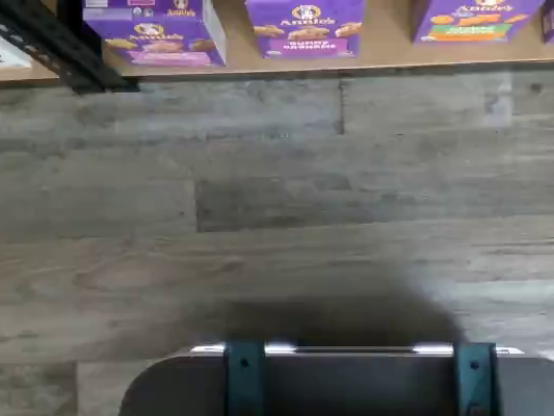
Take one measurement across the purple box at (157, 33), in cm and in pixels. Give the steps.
True span ~ 16.7 cm
Endpoints: (99, 33), (223, 33)
Span in pixels = 223 - 99 = 124 px
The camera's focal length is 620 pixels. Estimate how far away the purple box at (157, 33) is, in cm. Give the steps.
Depth = focal length * true span / span in pixels = 620 * 16.7 / 124 = 83.5 cm
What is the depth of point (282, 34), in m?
0.821
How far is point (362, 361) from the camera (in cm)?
66.3
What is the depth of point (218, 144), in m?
0.993
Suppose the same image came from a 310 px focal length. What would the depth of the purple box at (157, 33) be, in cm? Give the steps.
Depth = focal length * true span / span in pixels = 310 * 16.7 / 124 = 41.8 cm
